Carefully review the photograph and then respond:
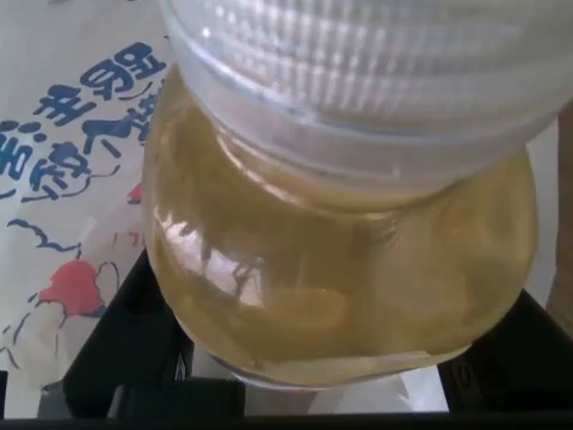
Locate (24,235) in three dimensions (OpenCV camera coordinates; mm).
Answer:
(-140, 11, 200)

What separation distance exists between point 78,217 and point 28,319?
0.063 meters

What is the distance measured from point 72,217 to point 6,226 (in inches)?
1.31

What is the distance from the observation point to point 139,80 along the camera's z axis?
17.3cm

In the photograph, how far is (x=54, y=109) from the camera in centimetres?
16.6

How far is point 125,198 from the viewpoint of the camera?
8.85 inches

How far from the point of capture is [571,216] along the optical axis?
0.669ft

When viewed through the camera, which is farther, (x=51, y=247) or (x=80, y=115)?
(x=51, y=247)

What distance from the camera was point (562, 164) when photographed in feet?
0.713

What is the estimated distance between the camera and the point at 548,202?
0.209 m

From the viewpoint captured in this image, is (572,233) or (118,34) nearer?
(118,34)

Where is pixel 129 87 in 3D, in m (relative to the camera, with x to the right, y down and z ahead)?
(-0.072, -0.058, 0.174)

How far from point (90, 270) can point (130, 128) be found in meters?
0.102

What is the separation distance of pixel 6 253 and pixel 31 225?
0.73 inches

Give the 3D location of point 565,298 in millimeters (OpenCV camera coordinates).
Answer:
(131, 39, 189)

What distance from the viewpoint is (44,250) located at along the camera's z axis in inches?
8.41

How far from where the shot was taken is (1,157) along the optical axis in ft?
0.535

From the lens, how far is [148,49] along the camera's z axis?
163mm

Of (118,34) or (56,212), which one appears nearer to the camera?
(118,34)

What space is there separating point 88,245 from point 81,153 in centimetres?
6.7

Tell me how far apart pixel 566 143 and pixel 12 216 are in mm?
297
